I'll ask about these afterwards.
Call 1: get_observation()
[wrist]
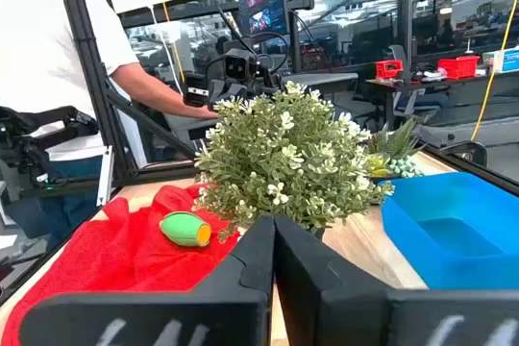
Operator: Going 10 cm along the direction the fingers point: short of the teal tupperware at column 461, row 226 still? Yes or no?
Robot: Yes.
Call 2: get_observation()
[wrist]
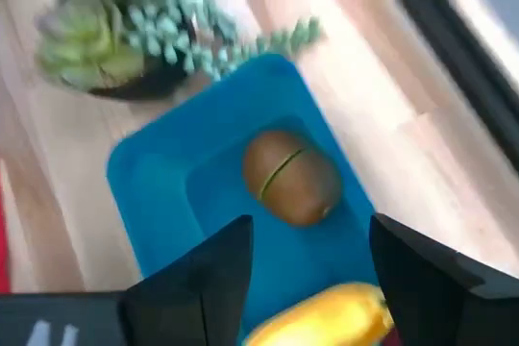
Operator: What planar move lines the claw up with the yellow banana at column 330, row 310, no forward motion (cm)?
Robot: 1 cm to the right and 7 cm down.
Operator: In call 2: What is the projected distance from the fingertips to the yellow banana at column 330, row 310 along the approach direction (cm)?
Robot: 4 cm.
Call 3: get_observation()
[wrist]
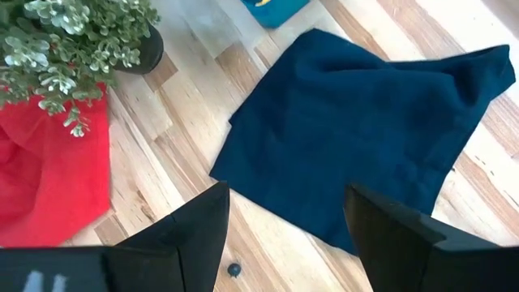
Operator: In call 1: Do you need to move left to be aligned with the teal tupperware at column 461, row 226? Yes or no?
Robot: No.
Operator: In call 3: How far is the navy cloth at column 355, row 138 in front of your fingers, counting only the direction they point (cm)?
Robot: 16 cm.
